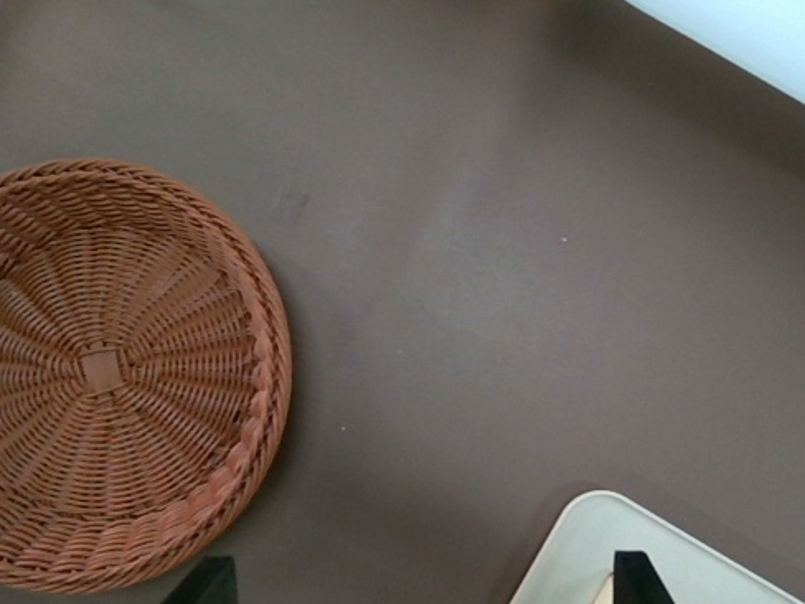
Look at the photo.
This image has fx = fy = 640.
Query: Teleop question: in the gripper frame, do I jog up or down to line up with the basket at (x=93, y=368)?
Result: The gripper should go down.
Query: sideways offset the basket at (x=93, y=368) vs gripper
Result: Around 266 millimeters left.
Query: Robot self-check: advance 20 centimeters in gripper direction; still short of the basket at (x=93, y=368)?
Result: Yes.
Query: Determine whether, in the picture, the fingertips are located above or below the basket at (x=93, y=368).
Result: The fingertips appear below the basket at (x=93, y=368) in the picture.
